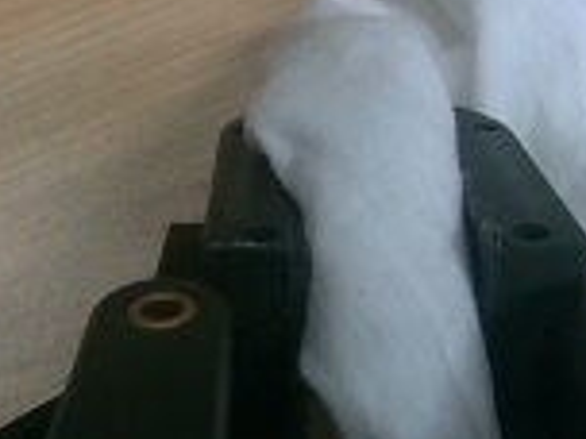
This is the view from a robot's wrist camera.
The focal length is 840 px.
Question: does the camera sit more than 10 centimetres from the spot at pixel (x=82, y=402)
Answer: No

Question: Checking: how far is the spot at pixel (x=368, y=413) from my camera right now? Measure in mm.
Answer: 76 millimetres

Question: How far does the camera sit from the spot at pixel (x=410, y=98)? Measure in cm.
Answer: 8.8 centimetres

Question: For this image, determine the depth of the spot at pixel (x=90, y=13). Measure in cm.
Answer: 12.3 centimetres

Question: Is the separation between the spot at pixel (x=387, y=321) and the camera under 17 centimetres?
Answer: Yes

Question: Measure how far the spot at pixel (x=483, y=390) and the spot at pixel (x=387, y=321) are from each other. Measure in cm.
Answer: 1.0 centimetres

